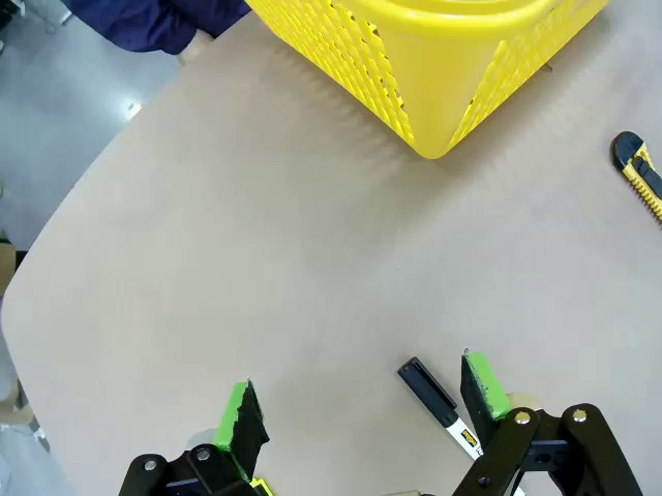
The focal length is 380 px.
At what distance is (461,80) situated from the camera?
109 mm

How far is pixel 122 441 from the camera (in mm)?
270

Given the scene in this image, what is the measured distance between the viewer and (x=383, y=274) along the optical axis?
247 millimetres

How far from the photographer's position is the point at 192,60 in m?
0.307

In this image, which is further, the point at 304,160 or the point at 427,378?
the point at 304,160

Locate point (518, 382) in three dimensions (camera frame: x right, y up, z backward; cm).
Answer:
(12.6, -8.7, -21.8)

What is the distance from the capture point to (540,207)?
0.756 ft

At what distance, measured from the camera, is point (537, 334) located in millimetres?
220

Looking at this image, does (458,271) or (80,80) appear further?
(80,80)

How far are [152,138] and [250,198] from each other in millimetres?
123

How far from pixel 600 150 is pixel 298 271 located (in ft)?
0.810

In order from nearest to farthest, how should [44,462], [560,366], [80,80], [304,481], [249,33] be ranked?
[560,366] < [304,481] < [249,33] < [44,462] < [80,80]

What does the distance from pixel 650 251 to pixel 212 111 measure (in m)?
0.370

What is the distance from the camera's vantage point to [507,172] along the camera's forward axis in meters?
0.238

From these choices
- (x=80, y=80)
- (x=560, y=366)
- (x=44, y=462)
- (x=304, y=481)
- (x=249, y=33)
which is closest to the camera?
(x=560, y=366)

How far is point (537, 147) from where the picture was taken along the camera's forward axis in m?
0.236

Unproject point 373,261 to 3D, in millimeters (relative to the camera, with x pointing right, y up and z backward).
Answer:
(29, -6, -249)

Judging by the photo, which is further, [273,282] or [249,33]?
[249,33]

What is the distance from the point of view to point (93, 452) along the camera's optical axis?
27.6 cm

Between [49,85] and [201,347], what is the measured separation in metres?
2.414

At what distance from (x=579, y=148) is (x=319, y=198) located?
201 mm

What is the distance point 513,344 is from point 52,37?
3036 mm

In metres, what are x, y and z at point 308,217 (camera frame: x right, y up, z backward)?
(-0.015, 0.024, -0.262)
